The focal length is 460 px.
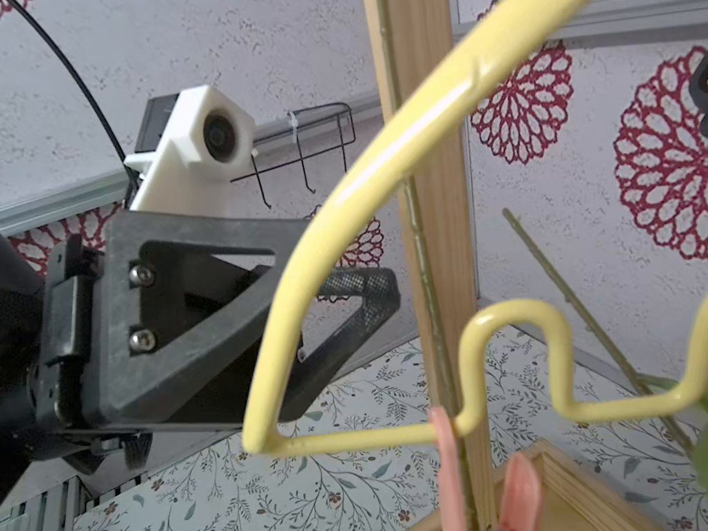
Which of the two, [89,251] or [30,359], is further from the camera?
[30,359]

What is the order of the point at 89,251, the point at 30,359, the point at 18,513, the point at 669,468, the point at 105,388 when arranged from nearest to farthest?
the point at 105,388 < the point at 89,251 < the point at 30,359 < the point at 669,468 < the point at 18,513

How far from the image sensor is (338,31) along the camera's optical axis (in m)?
0.684

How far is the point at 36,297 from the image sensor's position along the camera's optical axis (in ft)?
0.652

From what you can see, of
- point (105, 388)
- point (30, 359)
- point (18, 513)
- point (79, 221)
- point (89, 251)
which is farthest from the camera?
point (18, 513)

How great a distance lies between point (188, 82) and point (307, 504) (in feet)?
1.707

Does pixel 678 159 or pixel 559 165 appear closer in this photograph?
pixel 678 159

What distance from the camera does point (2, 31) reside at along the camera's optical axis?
0.517m

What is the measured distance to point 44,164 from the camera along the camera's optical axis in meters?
0.564

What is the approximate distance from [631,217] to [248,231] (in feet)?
1.872

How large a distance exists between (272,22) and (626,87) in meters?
0.442

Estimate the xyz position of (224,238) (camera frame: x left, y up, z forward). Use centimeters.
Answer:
(4.2, 0.8, 15.2)

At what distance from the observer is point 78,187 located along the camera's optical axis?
1.890ft

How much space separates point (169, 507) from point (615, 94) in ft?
2.396

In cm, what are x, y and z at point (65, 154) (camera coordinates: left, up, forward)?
(35.2, 12.4, 57.2)

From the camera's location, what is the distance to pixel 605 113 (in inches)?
22.46

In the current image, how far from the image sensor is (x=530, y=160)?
69.3cm

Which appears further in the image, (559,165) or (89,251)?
(559,165)

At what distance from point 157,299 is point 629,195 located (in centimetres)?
58.7

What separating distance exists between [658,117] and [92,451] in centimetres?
59.3

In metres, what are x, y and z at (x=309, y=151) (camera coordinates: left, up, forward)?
(0.066, 0.153, 0.693)

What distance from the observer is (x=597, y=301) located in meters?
0.664

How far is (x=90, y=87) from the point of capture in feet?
1.856
